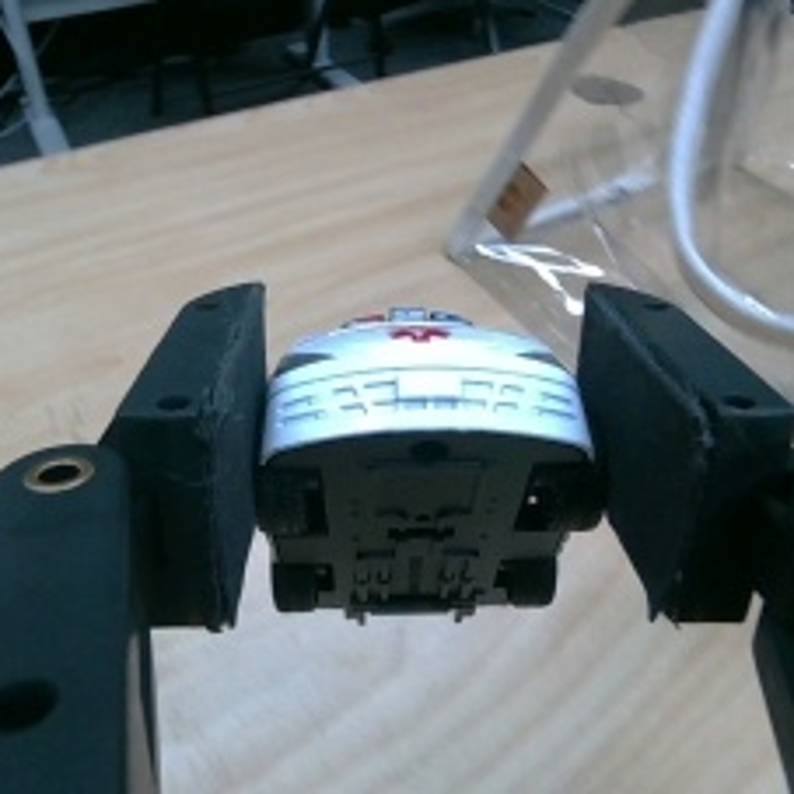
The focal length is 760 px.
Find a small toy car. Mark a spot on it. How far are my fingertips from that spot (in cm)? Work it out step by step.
Where the fingertips would meet: pixel (414, 341), depth ≈ 10.8 cm
Small toy car: pixel (428, 487), depth ≈ 9.5 cm
Ahead = object depth − fingertip depth = 9.5 − 10.8 = -1.3 cm
Right of the fingertips ≈ 0.1 cm
Down from the fingertips ≈ 1.9 cm
Total distance = √(ahead² + right² + down²) = √((-1.3)² + 0.1² + 1.9²) = 2.3 cm
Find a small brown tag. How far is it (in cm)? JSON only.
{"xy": [522, 190], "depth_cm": 32.0}
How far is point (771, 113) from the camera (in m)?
0.483
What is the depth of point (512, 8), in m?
2.310
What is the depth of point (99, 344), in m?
0.313
